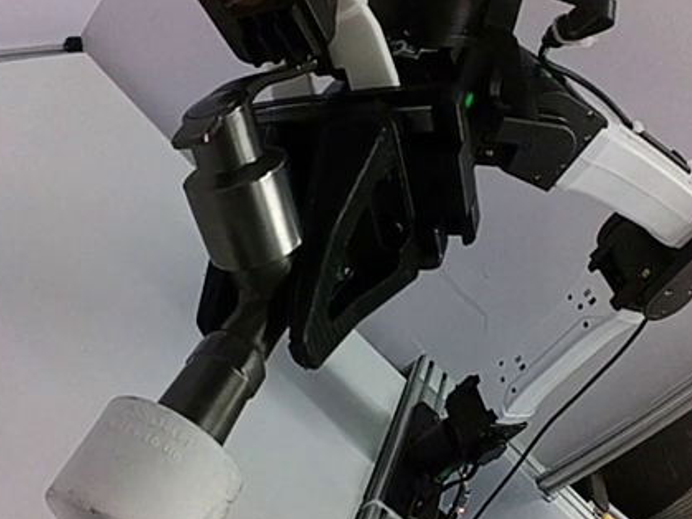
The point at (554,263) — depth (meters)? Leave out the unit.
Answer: 0.718
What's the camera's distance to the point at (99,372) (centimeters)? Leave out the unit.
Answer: 46.4
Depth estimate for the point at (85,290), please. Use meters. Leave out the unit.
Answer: 0.511
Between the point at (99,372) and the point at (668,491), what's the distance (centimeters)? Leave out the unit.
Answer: 169.2
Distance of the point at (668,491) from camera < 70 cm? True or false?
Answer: False
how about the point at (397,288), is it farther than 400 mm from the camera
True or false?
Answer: False
